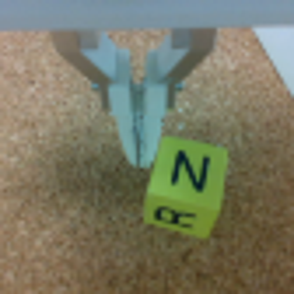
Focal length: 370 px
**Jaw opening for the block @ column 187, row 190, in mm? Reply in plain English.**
The block @ column 187, row 190 is roughly 34 millimeters across.

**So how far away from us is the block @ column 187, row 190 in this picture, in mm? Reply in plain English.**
Relative to the camera, the block @ column 187, row 190 sits at a depth of 169 millimeters.

